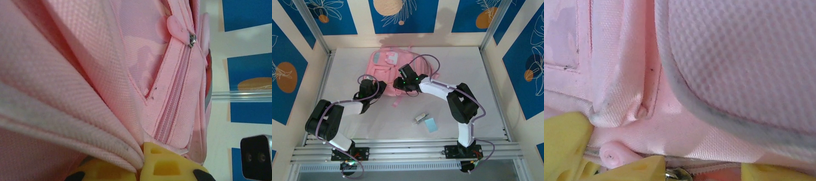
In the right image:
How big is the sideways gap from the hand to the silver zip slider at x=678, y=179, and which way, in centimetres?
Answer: Around 1.1 centimetres to the left.
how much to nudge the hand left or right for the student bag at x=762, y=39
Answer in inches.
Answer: Looks like 0.7 inches to the right.
